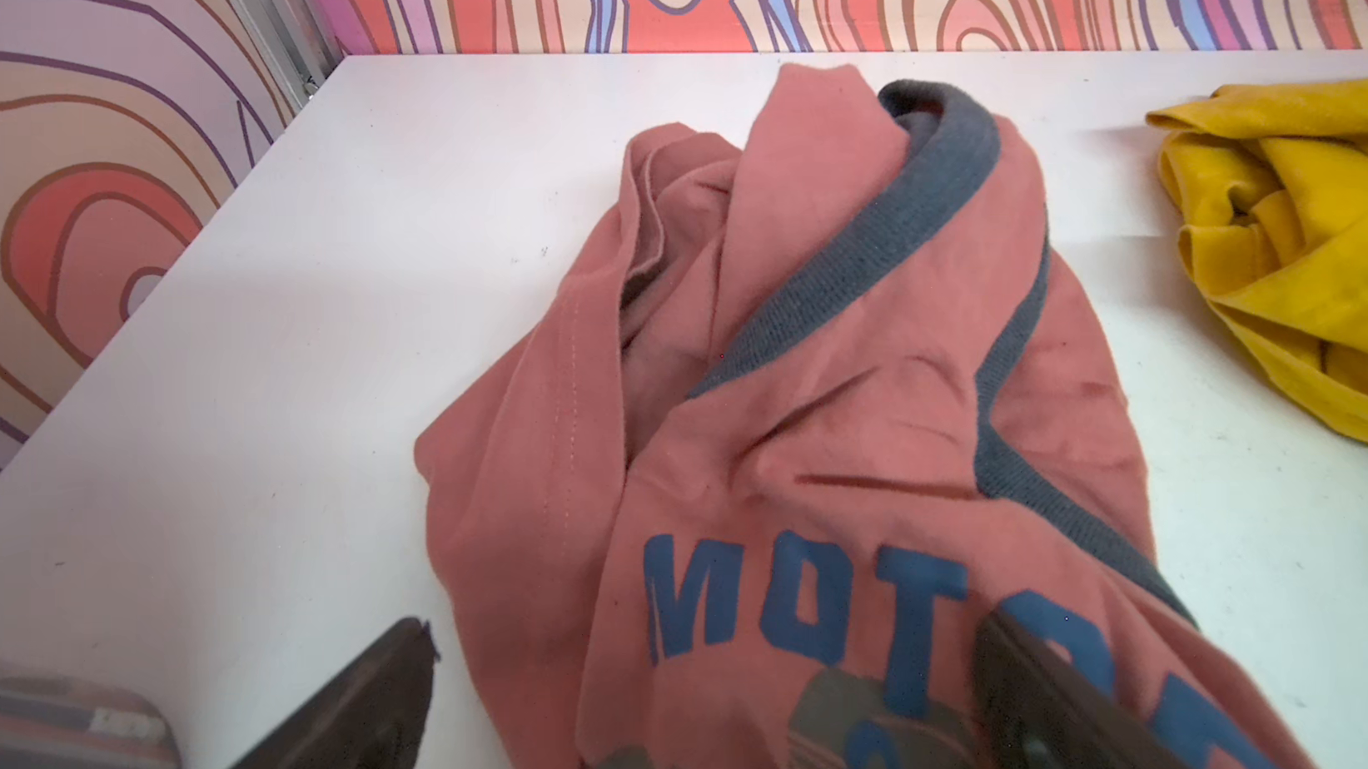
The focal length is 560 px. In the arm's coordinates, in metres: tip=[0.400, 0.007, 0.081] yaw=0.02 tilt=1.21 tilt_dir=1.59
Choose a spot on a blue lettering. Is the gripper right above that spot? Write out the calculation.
Blue lettering: at (816, 638)
Spot straight below the gripper: (693, 688)
Offset right in the picture ≈ 0.022 m
Offset up in the picture ≈ 0.005 m
Picture right, in the arm's axes = (cos(yaw), sin(yaw)) = (cos(0.02), sin(0.02)) = (1.000, 0.020)
Picture up, in the arm's axes = (-sin(yaw), cos(yaw)) = (-0.020, 1.000)
Move = offset right × picture right + offset up × picture up = 0.022 × (1.000, 0.020) + 0.005 × (-0.020, 1.000) = (0.022, 0.005) m
Goal = tip + move = (0.400, 0.007) + (0.022, 0.005) = (0.422, 0.012) m
Length of the move = √(0.022² + 0.005²) = 0.023 m
Lined up (within 0.02 m)? 0.023 ≥ 0.02, so no
